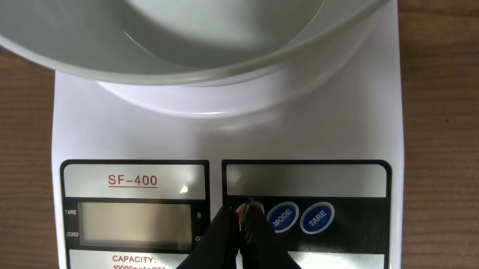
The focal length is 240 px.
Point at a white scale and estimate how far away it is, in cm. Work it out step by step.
Position in the image: (150, 167)
Edges: (53, 135), (403, 135)
Size in pixels = 403 - 53 = 350 px
Physical size ≈ 15.0 cm
Depth = focal length * physical size / size in pixels = 240 * 15.0 / 350 = 10.3 cm
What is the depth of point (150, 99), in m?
0.099
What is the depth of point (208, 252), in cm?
6.1
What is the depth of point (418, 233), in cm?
11.2
